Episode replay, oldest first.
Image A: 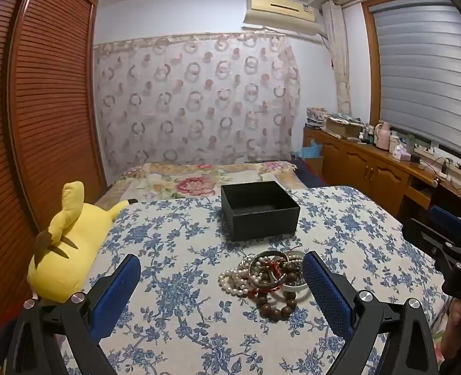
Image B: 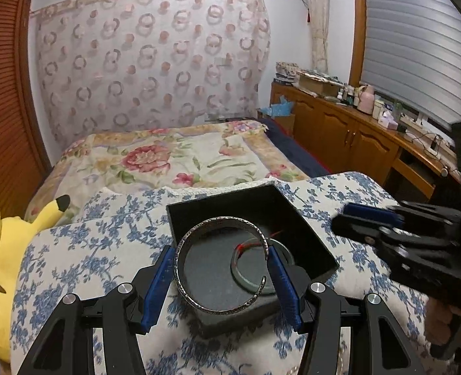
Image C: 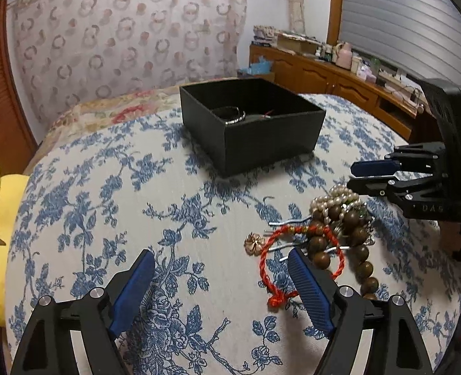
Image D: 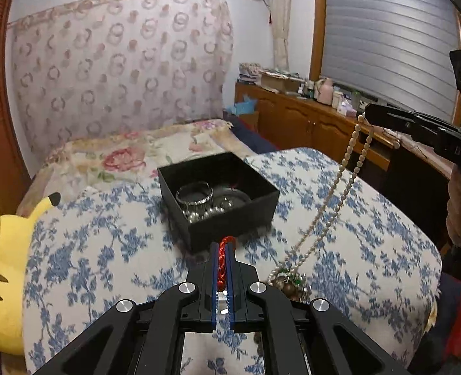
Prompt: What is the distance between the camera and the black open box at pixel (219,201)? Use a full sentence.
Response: The z-distance from the camera to the black open box at pixel (219,201) is 0.31 m.

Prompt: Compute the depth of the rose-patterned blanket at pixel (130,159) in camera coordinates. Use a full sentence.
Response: In camera coordinates, the rose-patterned blanket at pixel (130,159) has a depth of 0.99 m.

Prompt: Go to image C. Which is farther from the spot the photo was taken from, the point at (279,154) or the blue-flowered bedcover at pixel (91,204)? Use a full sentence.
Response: Ranking the point at (279,154) and the blue-flowered bedcover at pixel (91,204) by depth, the farther comes out as the point at (279,154).

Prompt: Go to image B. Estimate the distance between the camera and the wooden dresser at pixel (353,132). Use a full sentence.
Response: Measured from the camera, the wooden dresser at pixel (353,132) is 1.23 m away.

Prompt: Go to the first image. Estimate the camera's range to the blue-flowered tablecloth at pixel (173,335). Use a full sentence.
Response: The scene depth at the blue-flowered tablecloth at pixel (173,335) is 0.19 m.

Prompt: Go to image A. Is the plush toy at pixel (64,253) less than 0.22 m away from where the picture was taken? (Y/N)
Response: N

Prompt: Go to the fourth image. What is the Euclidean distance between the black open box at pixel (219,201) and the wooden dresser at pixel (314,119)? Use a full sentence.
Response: A string stretched from the black open box at pixel (219,201) to the wooden dresser at pixel (314,119) would measure 1.43 m.

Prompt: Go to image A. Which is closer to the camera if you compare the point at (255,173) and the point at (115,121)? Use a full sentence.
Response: Of the point at (255,173) and the point at (115,121), the lower depth value goes to the point at (255,173).

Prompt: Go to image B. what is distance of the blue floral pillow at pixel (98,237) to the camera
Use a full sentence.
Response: The distance between the camera and the blue floral pillow at pixel (98,237) comes out to 0.22 m.

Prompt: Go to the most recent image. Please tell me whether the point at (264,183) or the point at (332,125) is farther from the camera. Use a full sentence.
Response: Out of the point at (264,183) and the point at (332,125), the one further from the camera is the point at (332,125).

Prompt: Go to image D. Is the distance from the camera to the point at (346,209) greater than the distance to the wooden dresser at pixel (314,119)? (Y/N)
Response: N

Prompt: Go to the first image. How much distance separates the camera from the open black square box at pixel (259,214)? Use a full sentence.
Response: In camera coordinates, the open black square box at pixel (259,214) has a depth of 0.34 m.

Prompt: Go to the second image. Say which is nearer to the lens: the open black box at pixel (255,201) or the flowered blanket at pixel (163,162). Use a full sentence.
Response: Of the flowered blanket at pixel (163,162) and the open black box at pixel (255,201), the one nearer the lens is the open black box.

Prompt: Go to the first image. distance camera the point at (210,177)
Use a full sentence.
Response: The point at (210,177) lies at roughly 1.39 m from the camera.

